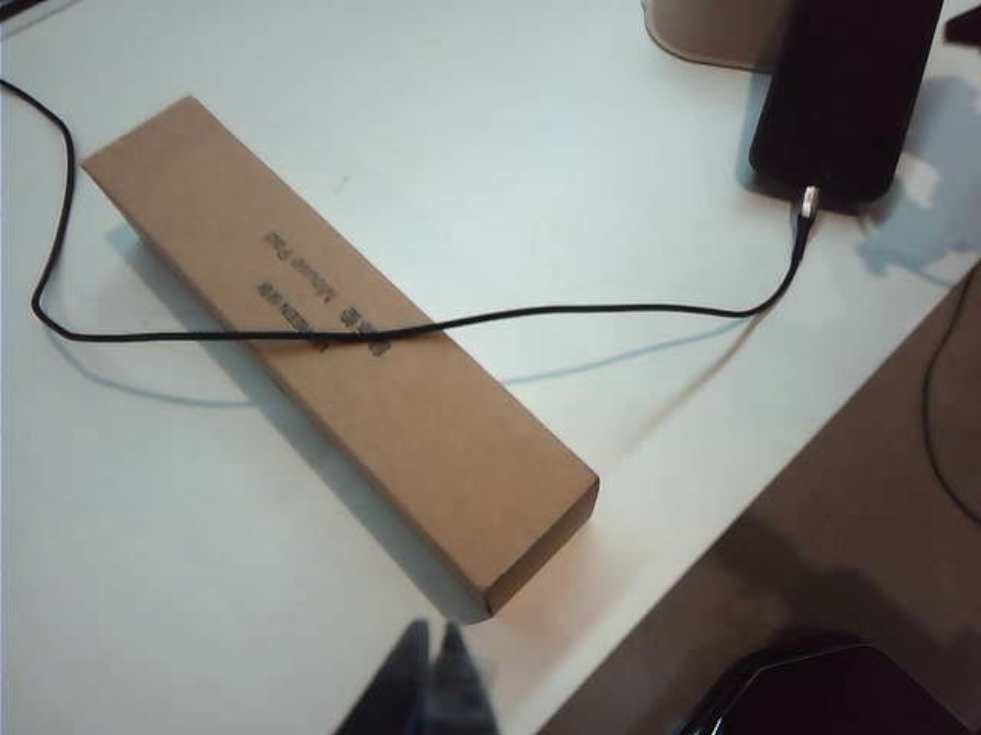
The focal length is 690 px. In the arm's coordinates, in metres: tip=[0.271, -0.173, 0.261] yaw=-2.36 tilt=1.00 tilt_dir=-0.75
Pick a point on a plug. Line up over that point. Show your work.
Plug: at (808, 204)
Where the gripper would land: (505, 717)
Gap right in the image ≈ 0.168 m
Gap up in the image ≈ 0.264 m
Image right, in the arm's axes = (cos(yaw), sin(yaw)) = (cos(-2.36), sin(-2.36)) = (-0.710, -0.704)
Image up, in the arm's axes = (-sin(yaw), cos(yaw)) = (0.704, -0.710)
Move = gap right × image right + gap up × image up = 0.168 × (-0.710, -0.704) + 0.264 × (0.704, -0.710) = (0.067, -0.306) m
Goal = tip + move = (0.271, -0.173) + (0.067, -0.306) = (0.338, -0.479) m
Length of the move = √(0.067² + (-0.306)²) = 0.313 m
Lined up already (within 0.02 m)? 0.313 ≥ 0.02, so no
